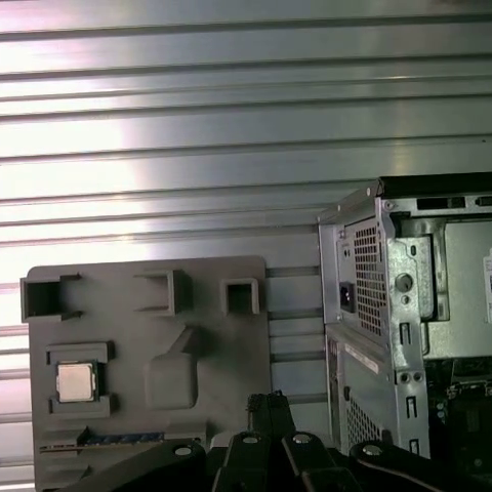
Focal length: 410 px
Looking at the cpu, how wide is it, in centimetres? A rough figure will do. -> 3
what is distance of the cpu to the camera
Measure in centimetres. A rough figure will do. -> 35
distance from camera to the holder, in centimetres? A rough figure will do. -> 37
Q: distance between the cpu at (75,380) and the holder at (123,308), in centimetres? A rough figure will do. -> 7
